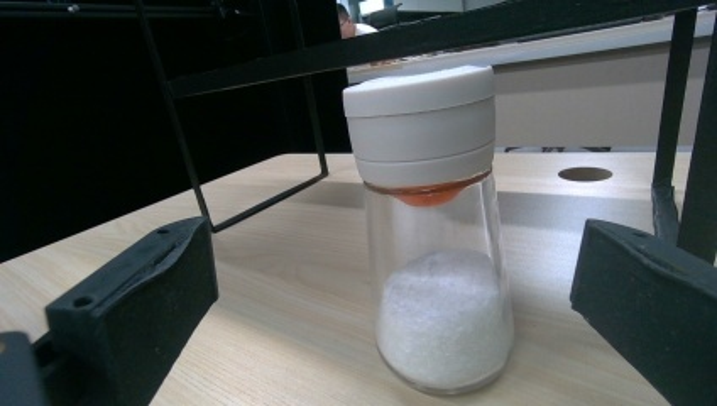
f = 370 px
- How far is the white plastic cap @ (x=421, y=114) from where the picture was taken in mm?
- approx. 119 mm
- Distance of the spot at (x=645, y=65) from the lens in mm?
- approx. 1235 mm
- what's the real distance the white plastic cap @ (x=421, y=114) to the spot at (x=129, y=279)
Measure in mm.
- approx. 92 mm
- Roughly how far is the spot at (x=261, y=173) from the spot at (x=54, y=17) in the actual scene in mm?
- approx. 926 mm
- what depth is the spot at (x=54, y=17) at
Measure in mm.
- approx. 1023 mm
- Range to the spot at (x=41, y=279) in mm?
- approx. 355 mm
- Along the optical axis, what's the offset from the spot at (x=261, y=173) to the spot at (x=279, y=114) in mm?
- approx. 1036 mm
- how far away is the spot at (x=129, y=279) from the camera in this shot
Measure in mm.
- approx. 65 mm
